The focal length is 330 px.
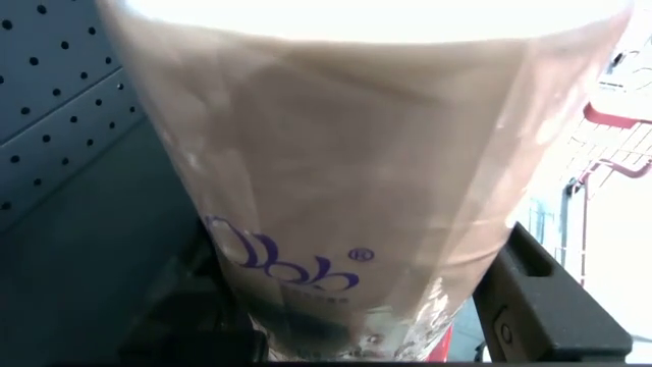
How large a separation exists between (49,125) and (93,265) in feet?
0.391

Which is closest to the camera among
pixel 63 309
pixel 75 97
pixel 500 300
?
pixel 500 300

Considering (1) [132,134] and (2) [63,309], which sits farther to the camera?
(1) [132,134]

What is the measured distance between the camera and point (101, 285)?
22.2 centimetres

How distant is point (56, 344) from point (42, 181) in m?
0.130

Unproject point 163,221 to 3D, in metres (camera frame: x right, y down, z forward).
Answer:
(-0.122, 0.024, 0.253)

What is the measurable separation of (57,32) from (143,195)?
13.5 cm

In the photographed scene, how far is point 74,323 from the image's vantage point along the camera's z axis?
20.8 centimetres

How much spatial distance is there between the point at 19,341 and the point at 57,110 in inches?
6.56

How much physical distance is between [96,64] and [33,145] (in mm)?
82

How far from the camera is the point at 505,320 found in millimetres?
89

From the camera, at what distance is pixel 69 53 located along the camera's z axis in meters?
0.261

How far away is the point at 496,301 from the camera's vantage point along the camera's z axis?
9.4 centimetres

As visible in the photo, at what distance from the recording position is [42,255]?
235 millimetres

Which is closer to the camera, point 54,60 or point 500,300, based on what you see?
point 500,300

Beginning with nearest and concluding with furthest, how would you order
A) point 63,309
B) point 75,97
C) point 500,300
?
point 500,300 → point 63,309 → point 75,97

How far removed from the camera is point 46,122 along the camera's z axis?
0.257 meters

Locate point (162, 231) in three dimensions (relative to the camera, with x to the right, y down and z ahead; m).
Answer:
(-0.120, 0.032, 0.248)

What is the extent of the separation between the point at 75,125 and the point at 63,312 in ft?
0.494

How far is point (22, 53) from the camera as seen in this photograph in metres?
0.235

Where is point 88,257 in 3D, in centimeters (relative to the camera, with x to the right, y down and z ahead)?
(-16.5, 4.7, 23.4)

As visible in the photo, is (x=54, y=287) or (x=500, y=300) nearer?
(x=500, y=300)

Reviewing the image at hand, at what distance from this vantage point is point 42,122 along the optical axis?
0.255 metres
